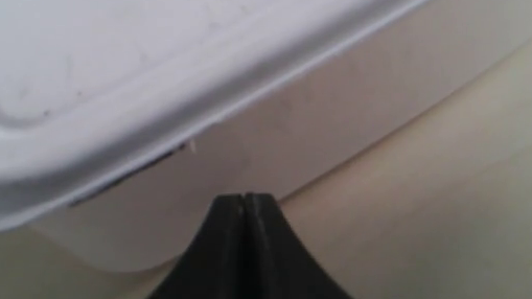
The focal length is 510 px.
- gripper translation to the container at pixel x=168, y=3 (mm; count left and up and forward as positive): (16, 52, 8)
